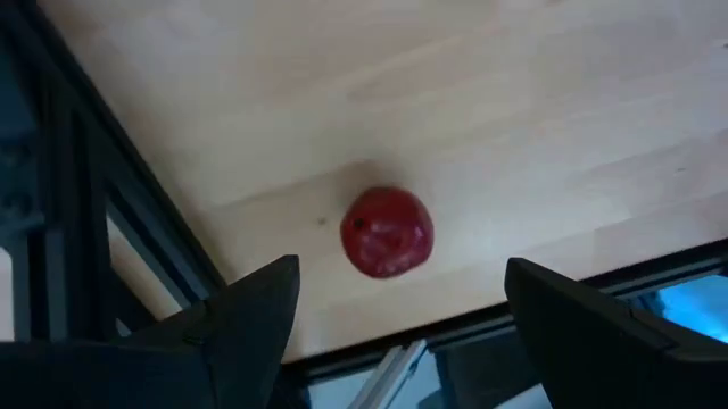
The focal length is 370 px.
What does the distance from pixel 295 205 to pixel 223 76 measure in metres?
0.075

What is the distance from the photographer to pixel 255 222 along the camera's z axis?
210mm

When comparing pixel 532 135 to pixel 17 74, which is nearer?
pixel 17 74

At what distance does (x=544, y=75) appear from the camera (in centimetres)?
18.2

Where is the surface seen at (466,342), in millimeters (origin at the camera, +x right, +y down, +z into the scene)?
(76, 102, 278)

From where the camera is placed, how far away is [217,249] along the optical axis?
0.712 ft

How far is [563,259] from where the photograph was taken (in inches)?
9.93

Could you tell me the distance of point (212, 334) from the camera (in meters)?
0.061

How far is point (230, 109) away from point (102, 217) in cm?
7.1

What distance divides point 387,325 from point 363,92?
0.169 metres

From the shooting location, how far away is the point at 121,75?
0.531 ft

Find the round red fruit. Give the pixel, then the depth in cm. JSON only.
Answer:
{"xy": [387, 232], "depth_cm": 17.5}

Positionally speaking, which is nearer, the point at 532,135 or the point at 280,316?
the point at 280,316

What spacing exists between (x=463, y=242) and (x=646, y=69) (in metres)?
0.132

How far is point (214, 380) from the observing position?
61 mm

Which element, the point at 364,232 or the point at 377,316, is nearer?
the point at 364,232

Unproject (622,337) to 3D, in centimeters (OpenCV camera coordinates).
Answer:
(4.4, 2.3, 6.3)

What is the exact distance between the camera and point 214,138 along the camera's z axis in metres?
0.181
